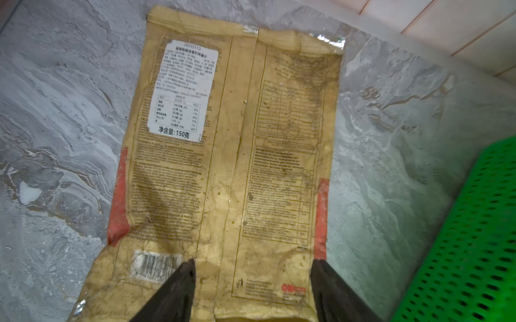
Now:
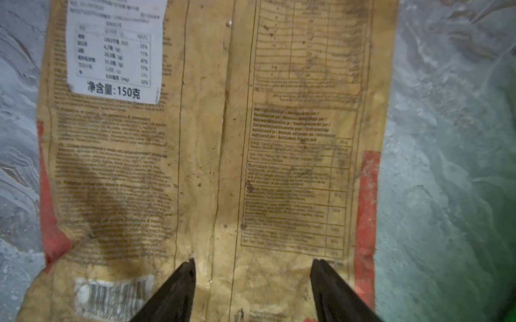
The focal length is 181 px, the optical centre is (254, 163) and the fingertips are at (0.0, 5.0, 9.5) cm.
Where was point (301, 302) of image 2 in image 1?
[280, 273]
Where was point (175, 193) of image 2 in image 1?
[203, 197]
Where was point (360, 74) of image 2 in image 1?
[317, 134]
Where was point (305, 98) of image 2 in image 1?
[286, 145]
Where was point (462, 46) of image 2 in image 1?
[375, 122]
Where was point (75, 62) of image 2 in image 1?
[154, 115]
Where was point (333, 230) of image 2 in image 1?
[301, 226]
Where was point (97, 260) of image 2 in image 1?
[151, 237]
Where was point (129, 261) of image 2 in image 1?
[168, 242]
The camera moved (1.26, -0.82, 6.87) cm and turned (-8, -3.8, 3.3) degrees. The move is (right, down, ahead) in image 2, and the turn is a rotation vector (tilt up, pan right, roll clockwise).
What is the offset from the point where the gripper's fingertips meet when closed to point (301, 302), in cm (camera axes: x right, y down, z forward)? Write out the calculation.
Match in image 1: (280, 273)
Lens distortion: small
With the camera's turn undone = (280, 273) rotated by (8, 3.8, -3.3) degrees = (295, 240)
Disparity in y = 240 - 302 = -62 px
Pixels from centre = 240 - 163 = 77 px
Depth = (focal length × move down - pixels from centre × move ahead) / disparity = (181 × (-0.82) - 77 × 6.87) / (-62) = (-148.42 - 528.99) / (-62) = -677.41 / (-62) = 10.9 cm
Right of the camera ≈ 2.8 cm
Down from the camera ≈ 7.9 cm
Offset = (right, down, depth) - fingertips = (2.8, 7.9, 10.9) - (0.0, 5.0, 9.5) = (2.8, 2.9, 1.4) cm
If I closed now, would that point be between the fingertips? no
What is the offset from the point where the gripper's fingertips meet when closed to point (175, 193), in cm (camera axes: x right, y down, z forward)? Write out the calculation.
Match in image 1: (203, 197)
Lens distortion: small
With the camera's turn undone = (203, 197) rotated by (8, 3.8, -3.3) degrees = (218, 173)
Disparity in x = 218 - 175 = 43 px
Pixels from centre = 218 - 254 = -36 px
Depth = (focal length × move right - pixels from centre × move ahead) / disparity = (181 × 1.26 - (-36) × 6.87) / 43 = (228.06 - (-247.32)) / 43 = 475.38 / 43 = 11.1 cm
Right of the camera = (x - centre x) × depth / focal length = (175 - 254) × 11.1 / 181 = -4.8 cm
Down from the camera = (y - centre y) × depth / focal length = (193 - 163) × 11.1 / 181 = 1.8 cm
Offset = (right, down, depth) - fingertips = (-4.8, 1.8, 11.1) - (0.0, 5.0, 9.5) = (-4.8, -3.2, 1.6) cm
If I closed now, would that point be between the fingertips? no
